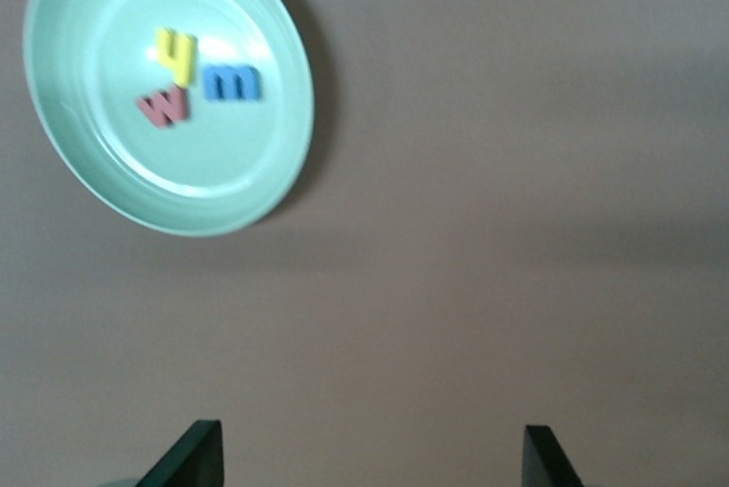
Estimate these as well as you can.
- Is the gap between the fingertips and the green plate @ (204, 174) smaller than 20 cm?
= No
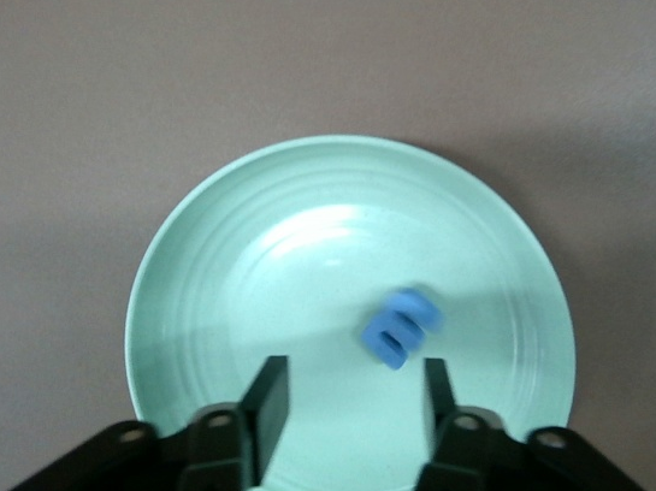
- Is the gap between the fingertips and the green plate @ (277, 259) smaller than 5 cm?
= No
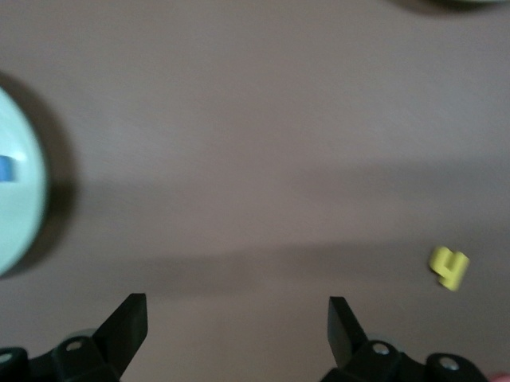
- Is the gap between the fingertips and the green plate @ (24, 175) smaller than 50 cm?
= Yes
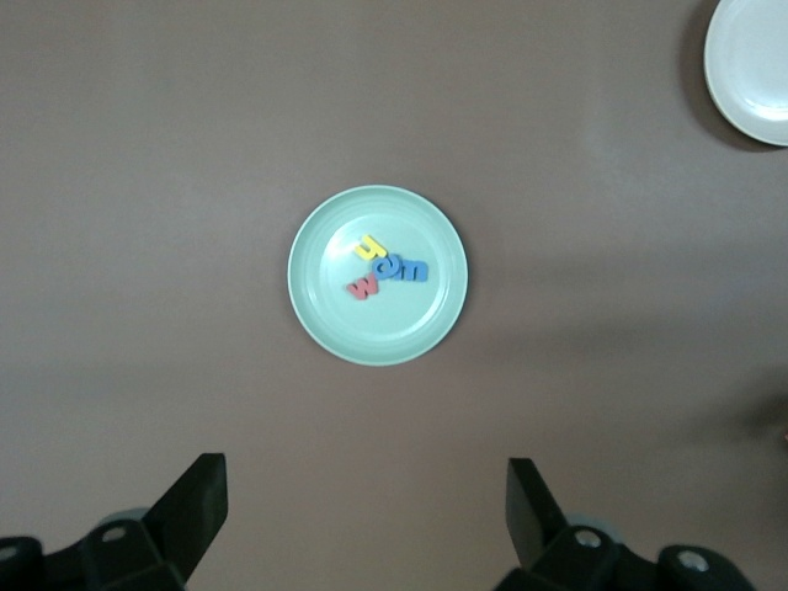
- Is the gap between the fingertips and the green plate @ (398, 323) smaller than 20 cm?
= No
